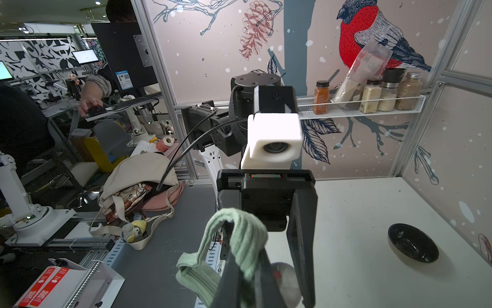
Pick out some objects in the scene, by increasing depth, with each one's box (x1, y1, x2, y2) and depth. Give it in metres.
1. black bowl: [388, 224, 439, 263]; 0.532 m
2. clear plastic bag: [332, 38, 393, 102]; 0.568 m
3. spice jar: [395, 72, 423, 110]; 0.579 m
4. spice jar: [377, 68, 406, 112]; 0.580 m
5. spice jar: [359, 79, 382, 113]; 0.587 m
6. yellow plush toy: [122, 220, 147, 243]; 0.644 m
7. computer monitor: [91, 22, 157, 91]; 0.666 m
8. pink pouch: [142, 181, 185, 211]; 0.769 m
9. beige tote bag: [90, 152, 179, 250]; 0.787 m
10. tape roll: [156, 136, 174, 153]; 1.023 m

